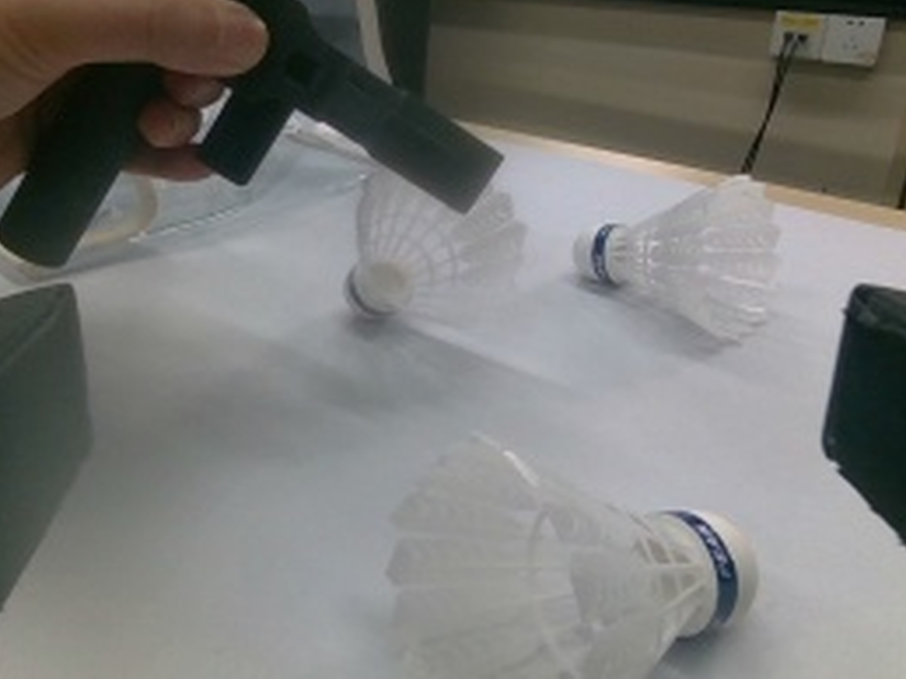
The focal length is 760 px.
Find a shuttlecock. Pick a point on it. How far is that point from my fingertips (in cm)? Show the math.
Where the fingertips would meet: pixel (447, 302), depth ≈ 11.2 cm
Shuttlecock: pixel (659, 582), depth ≈ 14.5 cm
Forward = object depth - fingertip depth = 14.5 - 11.2 = 3.3 cm
Right of the fingertips ≈ 4.3 cm
Down from the fingertips ≈ 5.6 cm
Distance = sqrt(forward^2 + right^2 + down^2) = sqrt(3.3^2 + 4.3^2 + 5.6^2) = 7.8 cm
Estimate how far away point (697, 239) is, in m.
0.28
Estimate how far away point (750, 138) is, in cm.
148.6
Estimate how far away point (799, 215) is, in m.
0.42
